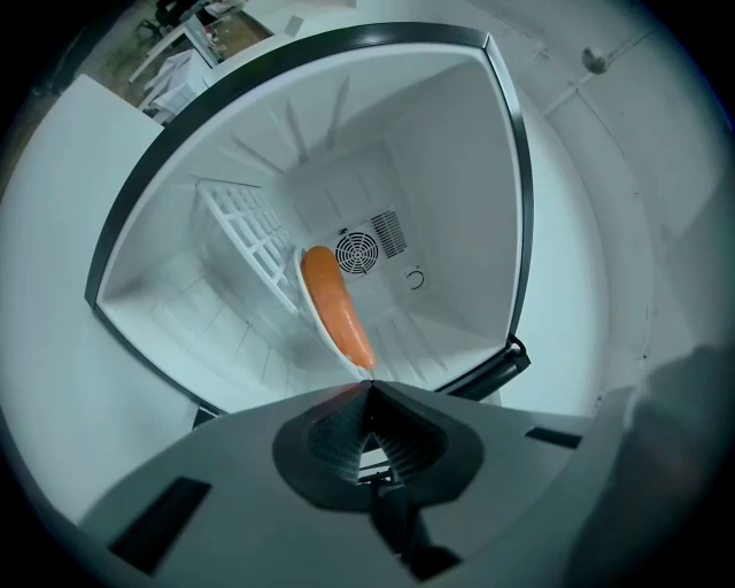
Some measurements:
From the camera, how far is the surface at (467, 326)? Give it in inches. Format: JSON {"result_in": 11.7}
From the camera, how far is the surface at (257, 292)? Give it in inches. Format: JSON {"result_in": 12.2}
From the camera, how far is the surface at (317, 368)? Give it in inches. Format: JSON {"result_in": 14.9}
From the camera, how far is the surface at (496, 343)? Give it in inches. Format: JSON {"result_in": 9.8}
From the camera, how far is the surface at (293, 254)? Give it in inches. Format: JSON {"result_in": 9.2}
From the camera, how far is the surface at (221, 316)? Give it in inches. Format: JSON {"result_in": 9.3}
